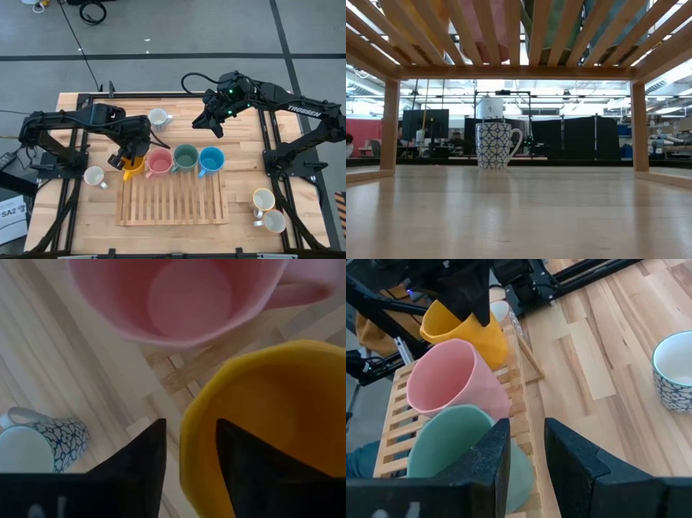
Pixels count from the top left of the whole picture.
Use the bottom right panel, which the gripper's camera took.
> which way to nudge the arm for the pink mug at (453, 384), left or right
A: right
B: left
B
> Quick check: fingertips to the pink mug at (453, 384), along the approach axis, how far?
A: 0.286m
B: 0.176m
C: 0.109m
B
